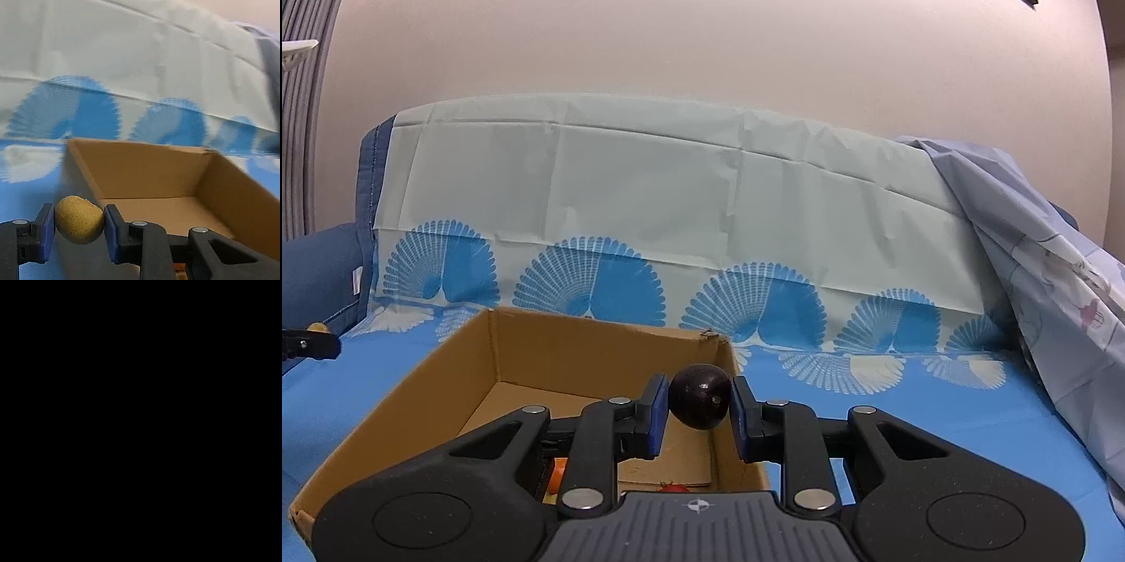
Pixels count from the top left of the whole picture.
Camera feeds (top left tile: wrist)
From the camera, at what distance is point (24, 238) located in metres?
0.095

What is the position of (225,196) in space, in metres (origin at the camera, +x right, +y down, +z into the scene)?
(0.156, 0.099, 0.479)

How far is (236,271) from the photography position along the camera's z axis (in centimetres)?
7.0

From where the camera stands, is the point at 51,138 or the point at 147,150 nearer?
the point at 147,150

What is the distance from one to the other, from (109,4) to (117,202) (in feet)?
1.508

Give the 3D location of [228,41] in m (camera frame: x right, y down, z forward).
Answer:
(0.306, -0.318, 0.857)

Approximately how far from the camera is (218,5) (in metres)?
0.959

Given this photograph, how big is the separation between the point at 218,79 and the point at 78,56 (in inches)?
18.17

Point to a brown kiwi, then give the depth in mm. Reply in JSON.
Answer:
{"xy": [79, 219], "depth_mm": 129}

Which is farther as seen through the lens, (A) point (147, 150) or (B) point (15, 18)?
(B) point (15, 18)

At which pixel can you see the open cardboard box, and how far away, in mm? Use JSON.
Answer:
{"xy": [275, 211], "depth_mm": 386}

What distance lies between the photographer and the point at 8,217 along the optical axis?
372mm

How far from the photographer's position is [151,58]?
709 mm

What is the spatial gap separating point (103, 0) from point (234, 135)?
0.624m

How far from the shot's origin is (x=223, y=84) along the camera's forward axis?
868 millimetres

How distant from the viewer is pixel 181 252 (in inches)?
3.90

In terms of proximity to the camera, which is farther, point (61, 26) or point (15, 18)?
point (61, 26)

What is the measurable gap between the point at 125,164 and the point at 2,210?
20.6 centimetres

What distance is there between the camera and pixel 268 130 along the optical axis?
1051 millimetres
